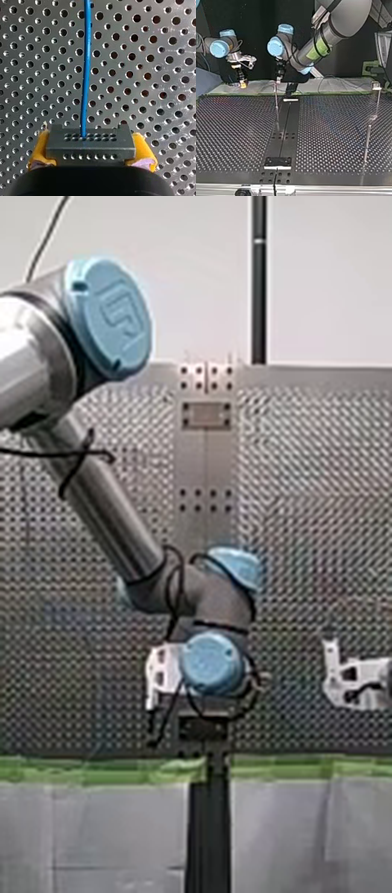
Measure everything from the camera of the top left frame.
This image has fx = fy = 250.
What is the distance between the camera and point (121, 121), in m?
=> Approx. 0.301 meters
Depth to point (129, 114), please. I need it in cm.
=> Approx. 29.6 centimeters
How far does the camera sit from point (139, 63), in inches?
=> Approx. 11.0 inches
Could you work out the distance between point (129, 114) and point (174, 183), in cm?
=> Approx. 10.8 centimeters
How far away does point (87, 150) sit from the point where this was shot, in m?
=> Approx. 0.105 meters
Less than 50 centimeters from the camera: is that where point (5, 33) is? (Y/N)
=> Y
